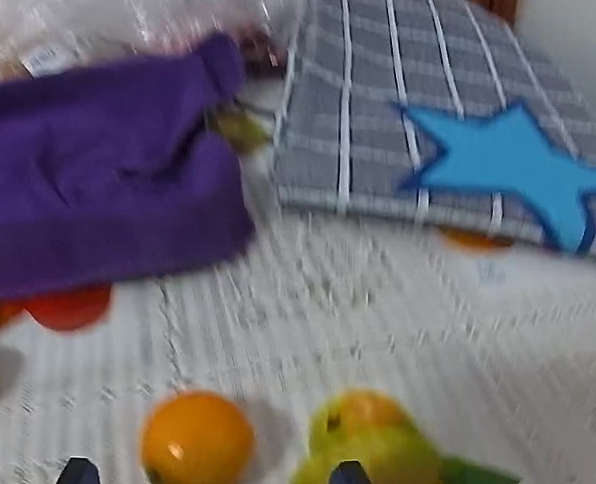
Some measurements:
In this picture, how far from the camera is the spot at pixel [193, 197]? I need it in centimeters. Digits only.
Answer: 19.8
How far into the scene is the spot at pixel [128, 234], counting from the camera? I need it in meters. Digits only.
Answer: 0.194
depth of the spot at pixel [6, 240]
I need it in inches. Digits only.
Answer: 7.2
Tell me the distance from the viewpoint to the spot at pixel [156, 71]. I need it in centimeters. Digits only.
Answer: 33.9
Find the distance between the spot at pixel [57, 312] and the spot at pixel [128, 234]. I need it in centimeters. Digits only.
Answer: 4.6
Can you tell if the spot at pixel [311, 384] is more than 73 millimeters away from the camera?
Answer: Yes
